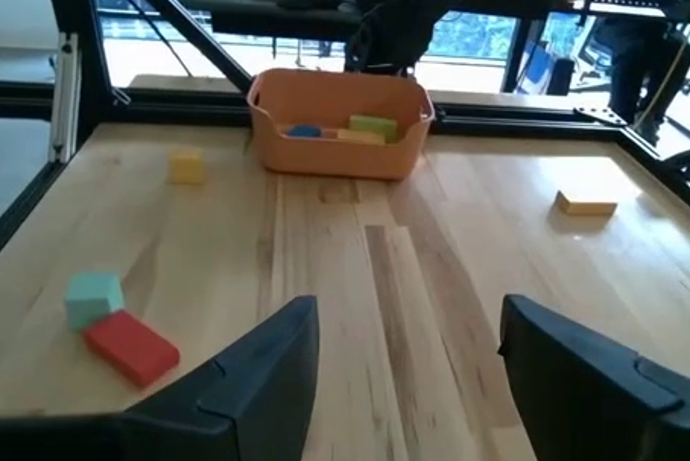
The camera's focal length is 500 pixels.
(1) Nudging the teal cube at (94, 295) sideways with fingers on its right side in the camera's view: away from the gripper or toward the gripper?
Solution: Away from the gripper
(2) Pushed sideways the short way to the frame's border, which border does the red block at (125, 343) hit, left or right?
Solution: Left
